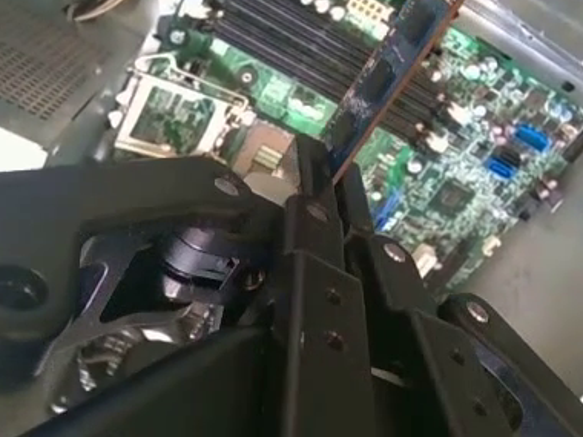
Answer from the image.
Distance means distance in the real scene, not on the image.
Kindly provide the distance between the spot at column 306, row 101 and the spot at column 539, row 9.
12.9 centimetres

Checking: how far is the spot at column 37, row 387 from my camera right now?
7.1 centimetres

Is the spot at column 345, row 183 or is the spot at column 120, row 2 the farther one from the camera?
The spot at column 120, row 2

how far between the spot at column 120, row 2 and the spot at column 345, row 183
23.7 centimetres

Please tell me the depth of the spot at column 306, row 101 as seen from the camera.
34.1 centimetres

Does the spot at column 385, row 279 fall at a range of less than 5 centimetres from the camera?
No

